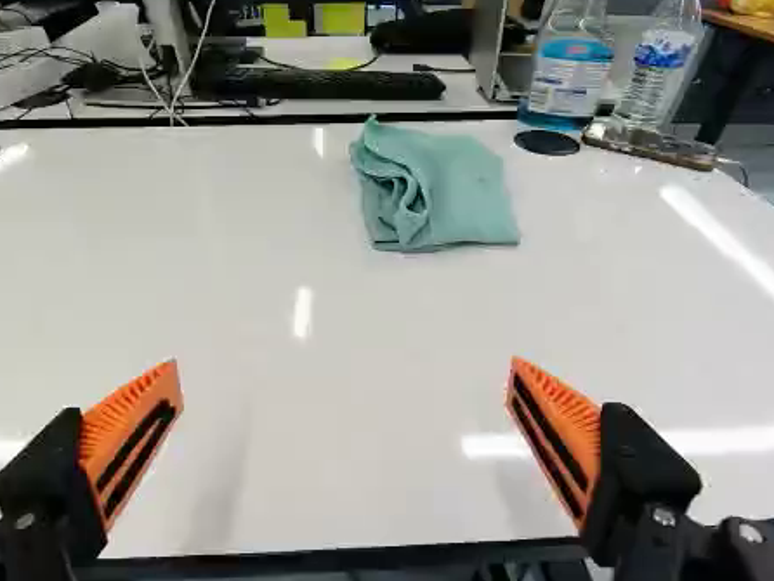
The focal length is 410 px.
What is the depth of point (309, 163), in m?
0.550
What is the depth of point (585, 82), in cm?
58.7
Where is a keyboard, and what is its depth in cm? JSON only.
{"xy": [297, 82], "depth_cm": 71.8}
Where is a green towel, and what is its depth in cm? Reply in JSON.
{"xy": [431, 186], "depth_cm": 44.2}
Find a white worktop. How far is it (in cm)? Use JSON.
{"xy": [202, 318], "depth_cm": 32.7}
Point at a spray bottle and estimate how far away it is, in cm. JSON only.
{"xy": [573, 18], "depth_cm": 56.5}
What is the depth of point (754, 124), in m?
2.199
